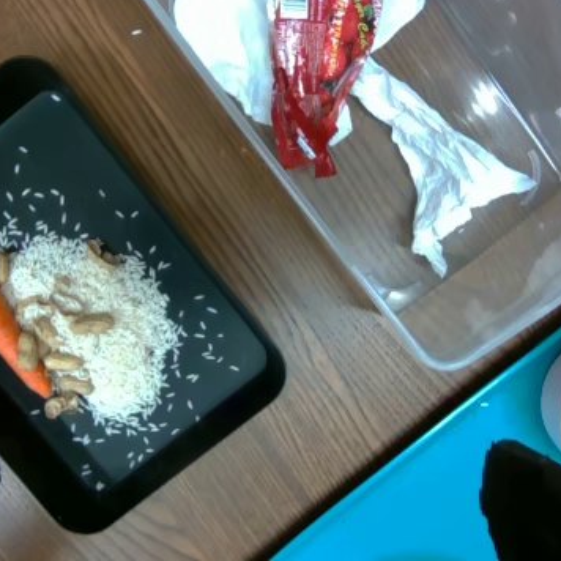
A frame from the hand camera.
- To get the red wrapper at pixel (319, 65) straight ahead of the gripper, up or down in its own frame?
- The gripper should go up.
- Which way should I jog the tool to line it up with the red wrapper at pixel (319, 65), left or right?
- Right!
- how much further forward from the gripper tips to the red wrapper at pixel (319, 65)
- Still 0.274 metres.
